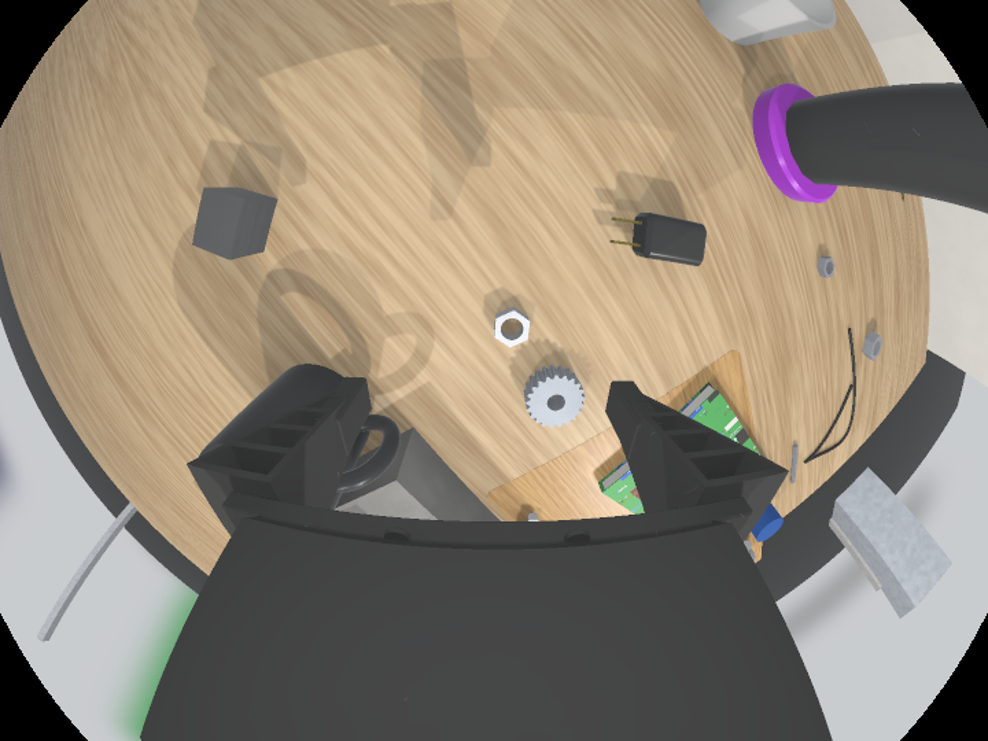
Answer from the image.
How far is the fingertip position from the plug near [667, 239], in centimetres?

The plug near [667, 239] is located 12.8 centimetres from the end effector's fingertips.

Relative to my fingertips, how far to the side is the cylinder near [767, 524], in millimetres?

The side-to-side move that centers the gripper on the cylinder near [767, 524] is 278 millimetres to the right.

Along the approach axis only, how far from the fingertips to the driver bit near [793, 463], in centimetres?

In the gripper's forward direction, the gap from the tips to the driver bit near [793, 463] measures 7.8 centimetres.

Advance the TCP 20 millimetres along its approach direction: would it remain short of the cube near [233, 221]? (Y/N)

Y

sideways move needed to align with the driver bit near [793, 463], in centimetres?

Relative to the jaws, the side-to-side position of the driver bit near [793, 463] is 32.5 centimetres to the right.

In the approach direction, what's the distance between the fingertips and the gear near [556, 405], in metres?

Moving straight along its axis, the tool tip reaches the level of the gear near [556, 405] after 0.074 metres.

